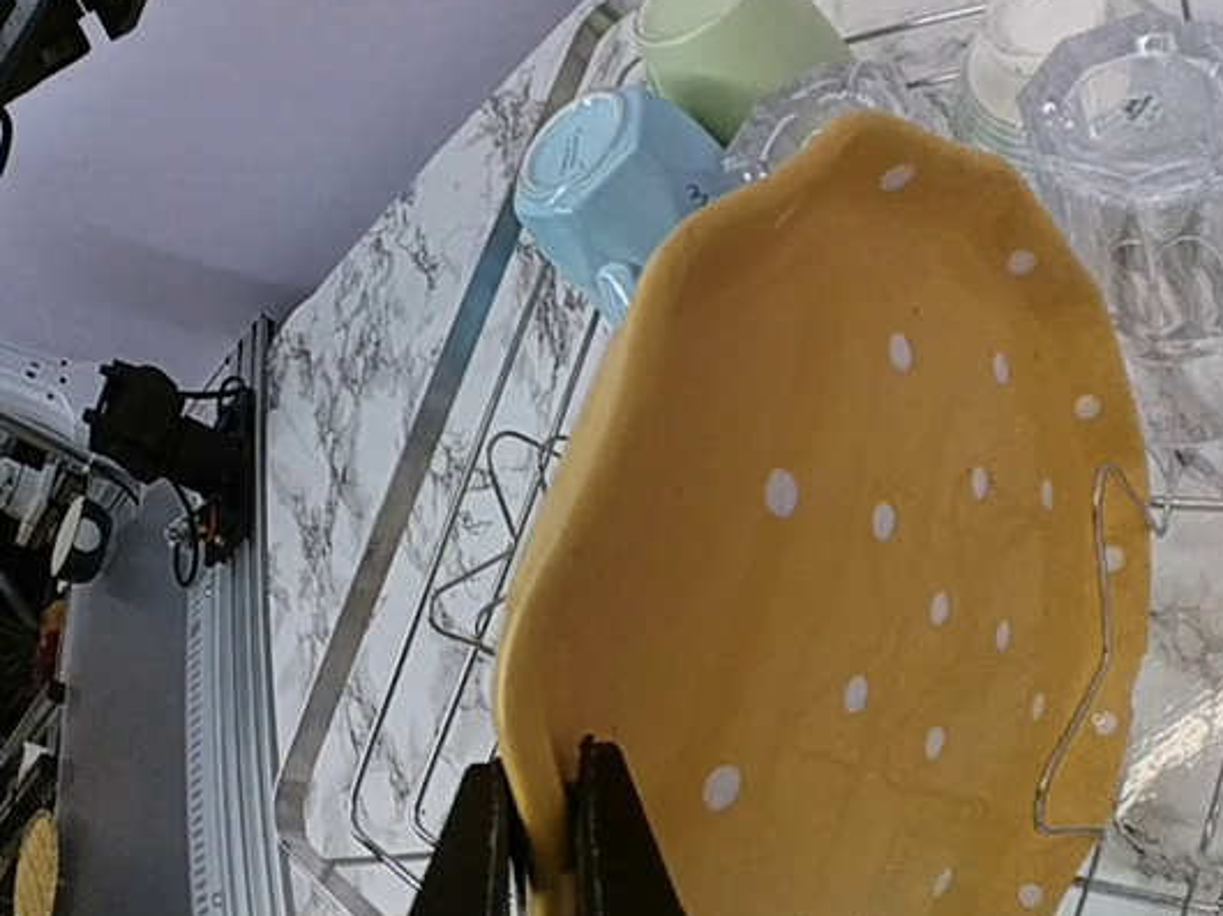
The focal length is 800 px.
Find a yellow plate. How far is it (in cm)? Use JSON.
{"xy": [808, 580], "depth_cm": 12.2}
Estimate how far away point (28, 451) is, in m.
1.41
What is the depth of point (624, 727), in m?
0.10
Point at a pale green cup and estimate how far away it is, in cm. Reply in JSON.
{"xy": [732, 31], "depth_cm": 25.5}
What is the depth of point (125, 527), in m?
0.93
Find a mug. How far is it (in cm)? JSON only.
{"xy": [619, 164], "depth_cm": 24.4}
